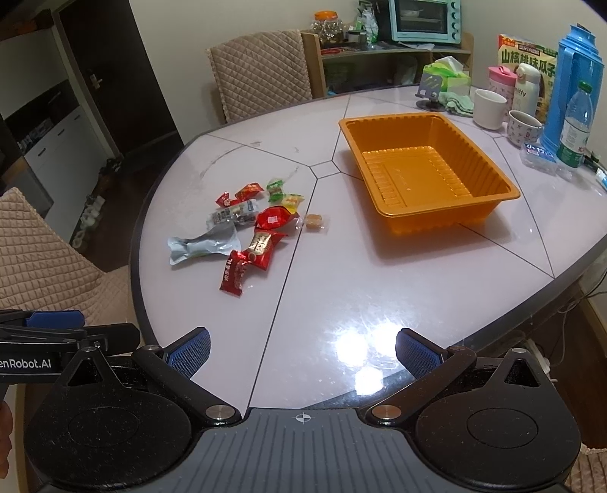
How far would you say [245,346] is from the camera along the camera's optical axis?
313 mm

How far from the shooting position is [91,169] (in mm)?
2149

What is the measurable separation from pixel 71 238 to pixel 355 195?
7.739 feet

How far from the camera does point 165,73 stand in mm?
1119

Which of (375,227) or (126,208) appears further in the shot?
(126,208)

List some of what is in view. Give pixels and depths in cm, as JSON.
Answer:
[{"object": "doorway", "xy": [110, 72], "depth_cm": 191.2}, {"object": "orange tray", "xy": [428, 171], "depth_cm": 44.7}]

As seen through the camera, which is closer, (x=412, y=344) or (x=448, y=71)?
(x=412, y=344)

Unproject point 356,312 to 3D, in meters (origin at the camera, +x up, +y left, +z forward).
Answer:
(-0.058, -0.062, 0.317)

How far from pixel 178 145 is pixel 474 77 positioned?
2.561 m

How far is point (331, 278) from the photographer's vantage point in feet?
1.148

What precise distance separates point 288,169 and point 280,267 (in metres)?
0.229

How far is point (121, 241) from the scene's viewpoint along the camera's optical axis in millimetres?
1676

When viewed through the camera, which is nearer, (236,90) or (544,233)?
(544,233)

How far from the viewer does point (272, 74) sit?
110.9 cm

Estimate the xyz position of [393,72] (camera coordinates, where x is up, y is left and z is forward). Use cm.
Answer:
(112.9, -53.9, 135.5)

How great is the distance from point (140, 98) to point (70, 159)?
0.984m

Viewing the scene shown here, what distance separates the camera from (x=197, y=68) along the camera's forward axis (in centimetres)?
116.3

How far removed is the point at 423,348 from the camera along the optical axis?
10.5 cm
